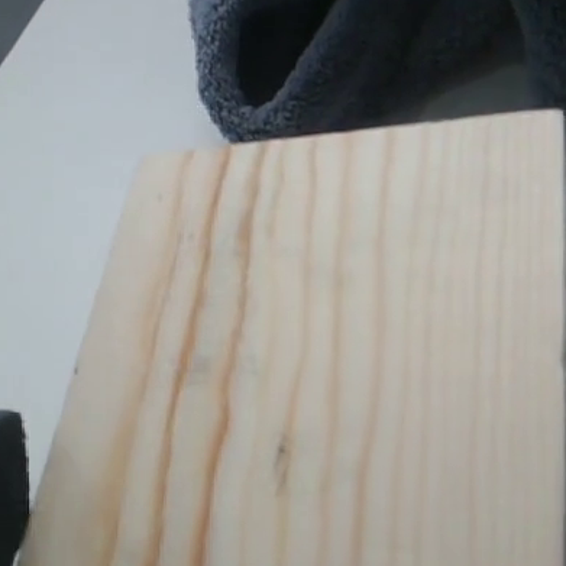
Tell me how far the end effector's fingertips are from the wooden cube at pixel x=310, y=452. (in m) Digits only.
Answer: 0.024
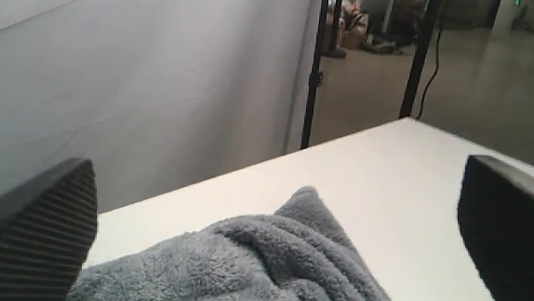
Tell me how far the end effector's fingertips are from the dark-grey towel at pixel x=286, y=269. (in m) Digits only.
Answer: 0.182
